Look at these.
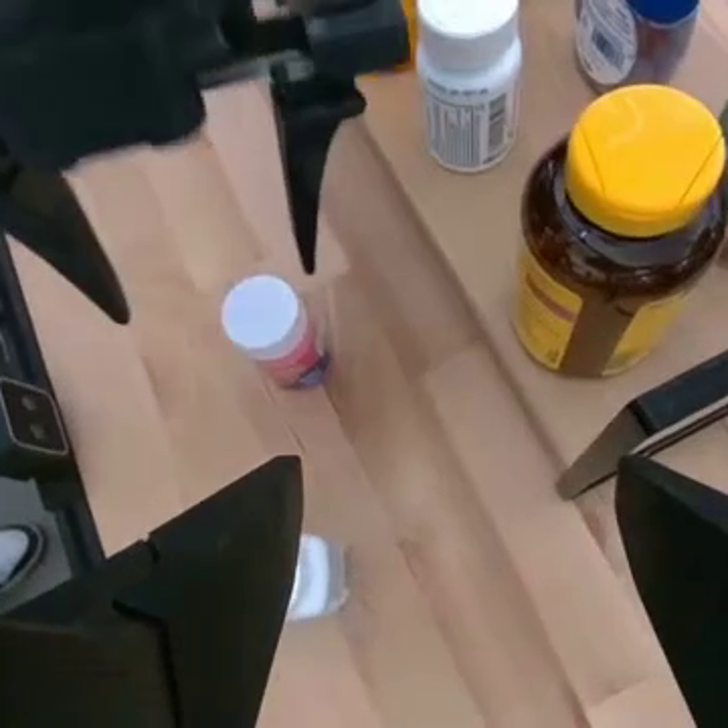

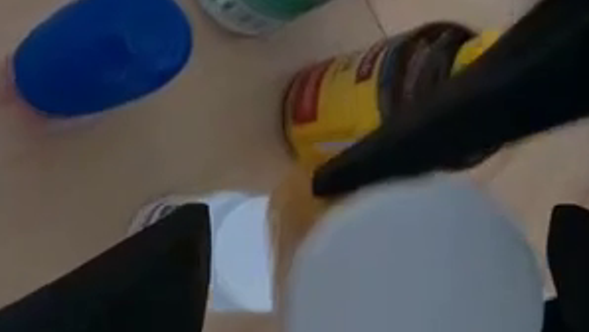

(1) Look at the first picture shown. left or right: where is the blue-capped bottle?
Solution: right
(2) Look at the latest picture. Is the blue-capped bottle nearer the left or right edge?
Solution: left
